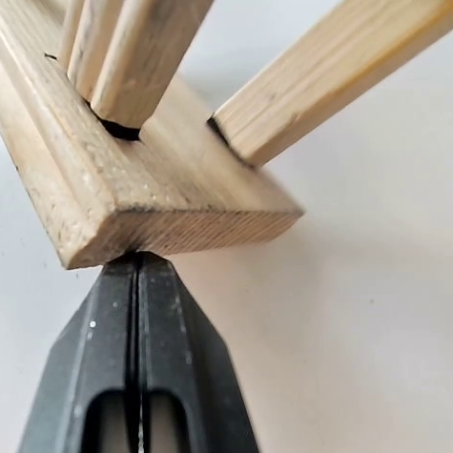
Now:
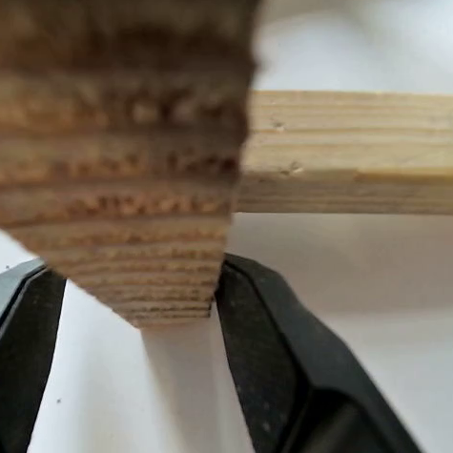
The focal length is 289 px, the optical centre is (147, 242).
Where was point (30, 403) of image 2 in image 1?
on the gripper
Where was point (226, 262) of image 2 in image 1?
on the gripper
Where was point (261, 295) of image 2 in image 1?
on the gripper
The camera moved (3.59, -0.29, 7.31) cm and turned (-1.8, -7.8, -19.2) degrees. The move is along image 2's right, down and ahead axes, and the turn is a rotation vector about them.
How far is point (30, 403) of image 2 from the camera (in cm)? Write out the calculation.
Match in image 1: it moves with the camera, so can't triangulate
Depth ≈ 7.0 cm
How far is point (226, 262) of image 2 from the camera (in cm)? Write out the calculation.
Match in image 1: it moves with the camera, so can't triangulate
Depth ≈ 8.0 cm
